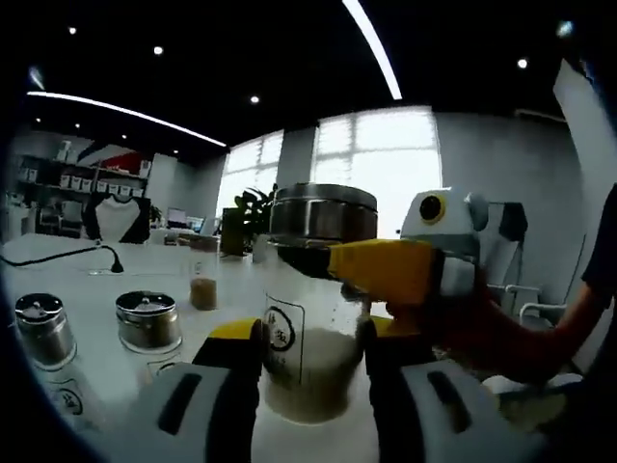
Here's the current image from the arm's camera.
depth to the spot at (416,172) (centimeters): 207
est. distance the spot at (268,350) to the potted plant @ (253,207) (centimeters): 88
lens-to-spot at (376,163) distance (centimeters): 234
camera depth of the spot at (452,218) (centimeters): 14
3D dist the spot at (376,163) to the spot at (432,227) (centimeters): 243
